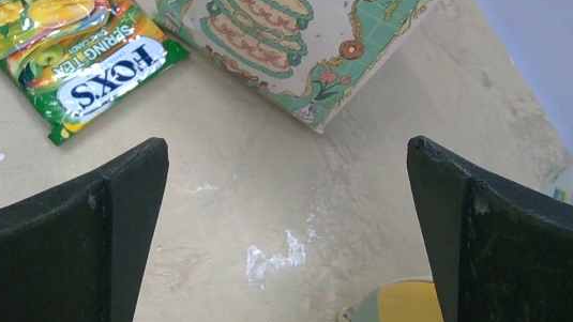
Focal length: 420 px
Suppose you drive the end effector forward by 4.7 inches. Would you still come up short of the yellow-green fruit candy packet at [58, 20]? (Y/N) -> Y
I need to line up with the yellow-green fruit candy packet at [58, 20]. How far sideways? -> 19.6 centimetres to the left
